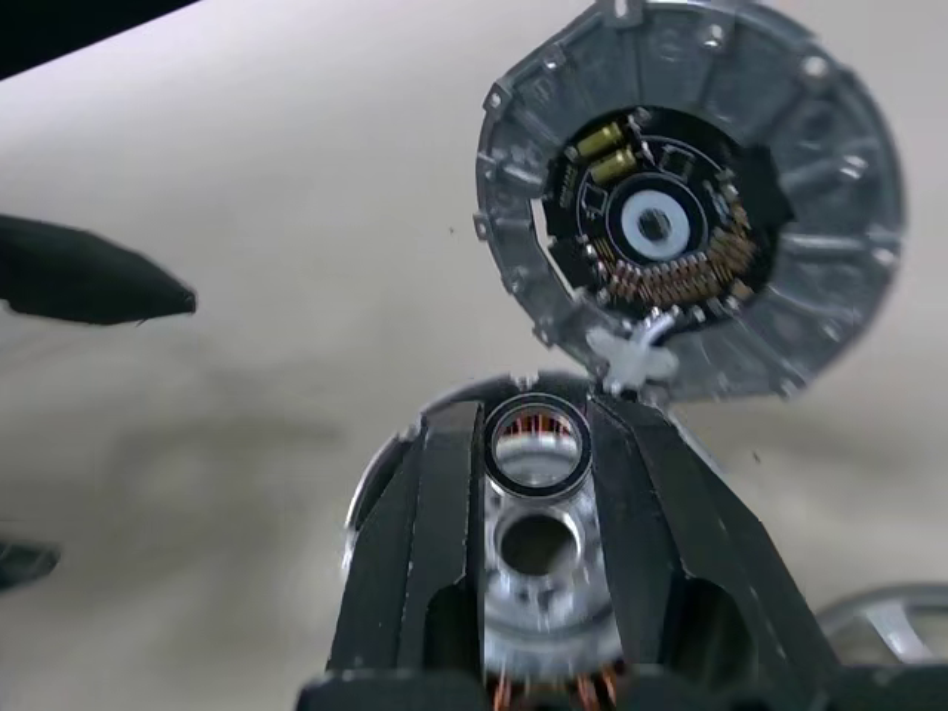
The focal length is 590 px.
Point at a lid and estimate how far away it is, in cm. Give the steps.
Pixel: (689, 218)
Opposite edges: (479, 199), (902, 199)
Size in the image = 902 − 479 = 423 px
True size ≈ 8.5 cm
Depth = focal length × true size / size in the image = 590 × 8.5 / 423 = 11.9 cm
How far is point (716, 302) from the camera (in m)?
0.128
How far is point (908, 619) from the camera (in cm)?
12.7
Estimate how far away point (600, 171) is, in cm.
12.6
